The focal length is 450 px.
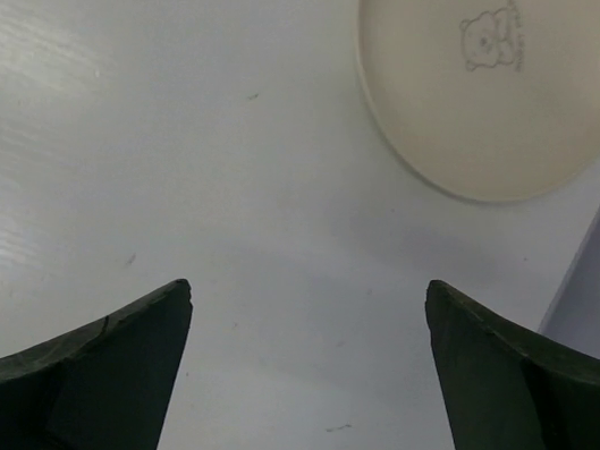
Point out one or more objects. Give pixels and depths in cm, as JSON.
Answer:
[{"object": "cream plate", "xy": [505, 66], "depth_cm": 27.9}, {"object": "countertop", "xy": [120, 134], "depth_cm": 23.9}]

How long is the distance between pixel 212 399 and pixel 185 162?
0.148 metres

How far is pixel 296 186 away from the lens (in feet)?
0.872

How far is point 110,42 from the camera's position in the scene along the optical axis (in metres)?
0.229

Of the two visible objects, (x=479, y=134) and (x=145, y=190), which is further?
(x=479, y=134)

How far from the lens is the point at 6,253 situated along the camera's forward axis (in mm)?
239

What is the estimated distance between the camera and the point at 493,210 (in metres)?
0.300

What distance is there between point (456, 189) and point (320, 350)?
0.449ft

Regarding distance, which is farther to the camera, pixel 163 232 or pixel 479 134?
pixel 479 134

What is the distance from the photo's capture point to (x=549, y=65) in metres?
0.286

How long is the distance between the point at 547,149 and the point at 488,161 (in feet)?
0.152

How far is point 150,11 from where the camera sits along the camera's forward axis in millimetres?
229

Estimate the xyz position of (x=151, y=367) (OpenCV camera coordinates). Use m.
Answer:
(-0.039, 0.038, 0.119)

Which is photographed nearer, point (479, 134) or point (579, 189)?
point (479, 134)

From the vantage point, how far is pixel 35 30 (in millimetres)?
222

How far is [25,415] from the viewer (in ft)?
0.230

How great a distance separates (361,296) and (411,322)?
4.4 centimetres

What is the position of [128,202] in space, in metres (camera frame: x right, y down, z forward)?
(-0.092, -0.012, 0.245)
